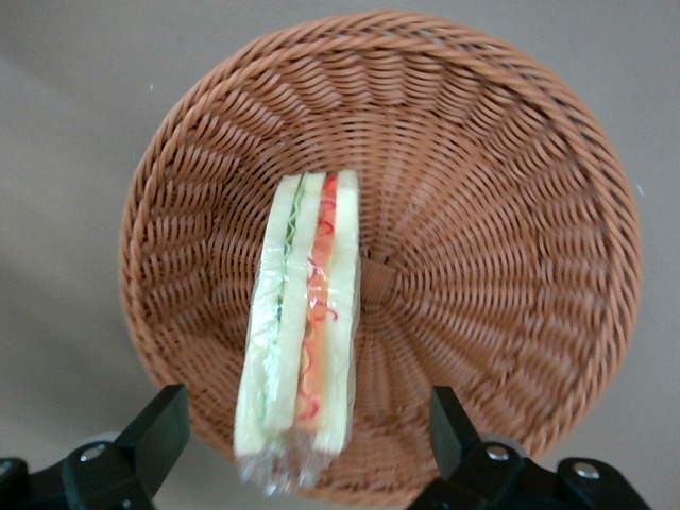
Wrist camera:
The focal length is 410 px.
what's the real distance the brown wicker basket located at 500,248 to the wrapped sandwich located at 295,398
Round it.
Approximately 16 centimetres.
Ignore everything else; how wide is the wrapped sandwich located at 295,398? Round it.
5 centimetres, roughly.
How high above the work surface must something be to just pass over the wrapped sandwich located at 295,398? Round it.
Its top is 13 centimetres up.
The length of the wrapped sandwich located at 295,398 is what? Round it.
Best guess, 16 centimetres.
